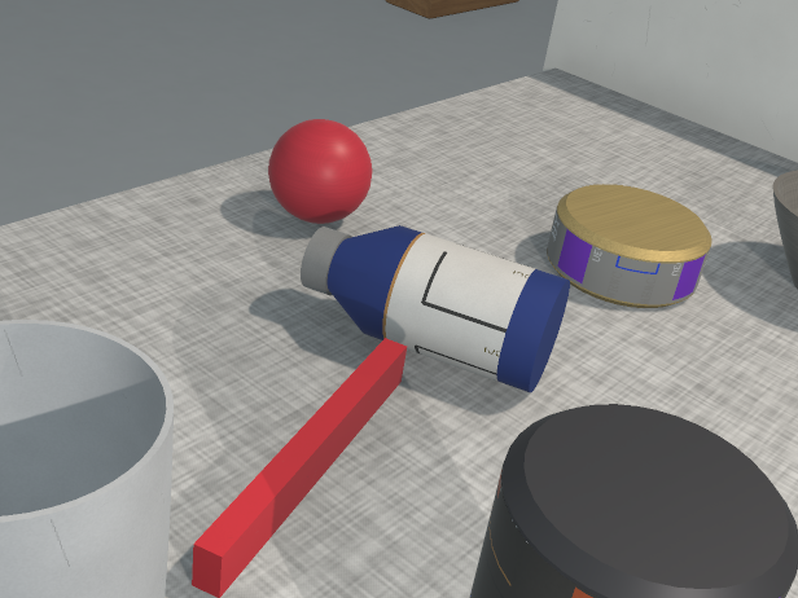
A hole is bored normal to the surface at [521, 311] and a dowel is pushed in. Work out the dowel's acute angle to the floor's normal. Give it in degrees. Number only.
45
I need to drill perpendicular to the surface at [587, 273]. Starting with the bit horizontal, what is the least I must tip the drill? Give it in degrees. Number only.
0
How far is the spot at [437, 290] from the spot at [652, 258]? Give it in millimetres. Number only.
138
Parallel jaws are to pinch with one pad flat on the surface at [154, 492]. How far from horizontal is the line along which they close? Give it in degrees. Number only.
0
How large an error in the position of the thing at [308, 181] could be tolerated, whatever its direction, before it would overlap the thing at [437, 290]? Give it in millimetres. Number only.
50
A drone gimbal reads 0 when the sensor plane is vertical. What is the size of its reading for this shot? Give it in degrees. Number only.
31
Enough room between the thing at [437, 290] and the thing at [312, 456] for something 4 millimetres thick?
Yes
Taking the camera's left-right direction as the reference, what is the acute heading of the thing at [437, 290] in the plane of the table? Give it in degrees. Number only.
23
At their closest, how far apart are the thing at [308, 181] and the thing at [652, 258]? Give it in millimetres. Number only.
103
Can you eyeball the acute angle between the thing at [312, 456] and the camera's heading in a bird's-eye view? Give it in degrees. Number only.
20
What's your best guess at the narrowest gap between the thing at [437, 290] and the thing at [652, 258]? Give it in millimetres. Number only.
64
